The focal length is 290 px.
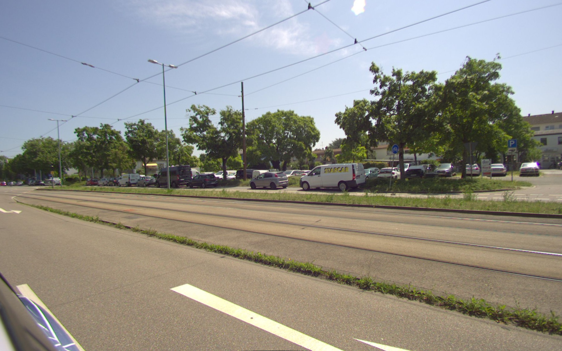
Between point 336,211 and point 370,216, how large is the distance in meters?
1.31

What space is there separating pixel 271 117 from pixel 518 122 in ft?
128

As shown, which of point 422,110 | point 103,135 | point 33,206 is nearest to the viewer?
point 33,206

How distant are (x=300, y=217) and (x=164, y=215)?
200 inches

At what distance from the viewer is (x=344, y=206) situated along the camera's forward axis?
429 inches

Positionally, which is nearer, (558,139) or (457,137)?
(457,137)

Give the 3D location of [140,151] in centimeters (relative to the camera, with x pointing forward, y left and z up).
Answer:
(4531, 2109, 347)

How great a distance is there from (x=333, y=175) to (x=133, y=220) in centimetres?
1441

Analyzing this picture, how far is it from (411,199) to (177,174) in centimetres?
2920

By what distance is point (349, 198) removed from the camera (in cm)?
1185

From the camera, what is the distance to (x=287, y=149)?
54.6 m

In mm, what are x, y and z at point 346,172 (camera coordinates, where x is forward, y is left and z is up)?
(20189, -4811, 127)

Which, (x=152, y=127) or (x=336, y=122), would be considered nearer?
(x=336, y=122)

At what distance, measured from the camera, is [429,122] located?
20.5 metres

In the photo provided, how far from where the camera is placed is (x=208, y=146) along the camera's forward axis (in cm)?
3264

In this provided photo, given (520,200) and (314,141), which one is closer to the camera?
(520,200)

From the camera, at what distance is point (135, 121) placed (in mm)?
44964

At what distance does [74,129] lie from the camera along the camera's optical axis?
56971 millimetres

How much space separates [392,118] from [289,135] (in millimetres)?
36998

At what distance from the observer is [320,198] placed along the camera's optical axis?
12.5m

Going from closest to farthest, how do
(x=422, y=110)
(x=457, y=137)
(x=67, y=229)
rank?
(x=67, y=229), (x=422, y=110), (x=457, y=137)

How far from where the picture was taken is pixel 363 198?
1165 centimetres

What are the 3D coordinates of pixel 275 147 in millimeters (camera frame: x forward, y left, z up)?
(59840, 200, 5441)
